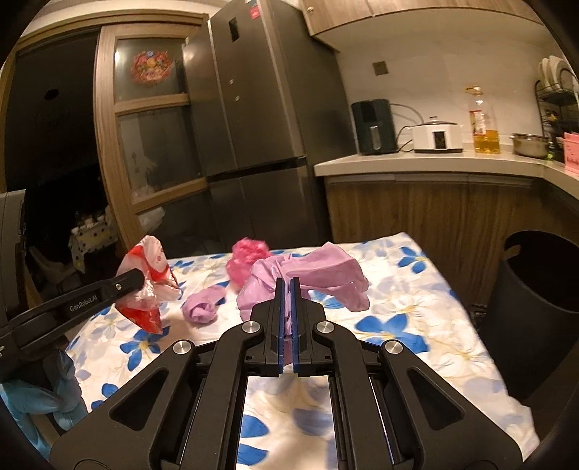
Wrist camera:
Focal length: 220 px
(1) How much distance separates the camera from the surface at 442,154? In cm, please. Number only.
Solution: 69.3
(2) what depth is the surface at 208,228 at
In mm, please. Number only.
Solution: 1430
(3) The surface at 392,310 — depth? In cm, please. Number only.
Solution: 27.4
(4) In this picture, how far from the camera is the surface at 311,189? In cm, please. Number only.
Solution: 92.3
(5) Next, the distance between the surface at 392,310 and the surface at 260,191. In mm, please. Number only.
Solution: 852
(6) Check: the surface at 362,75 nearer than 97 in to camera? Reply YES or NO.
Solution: YES
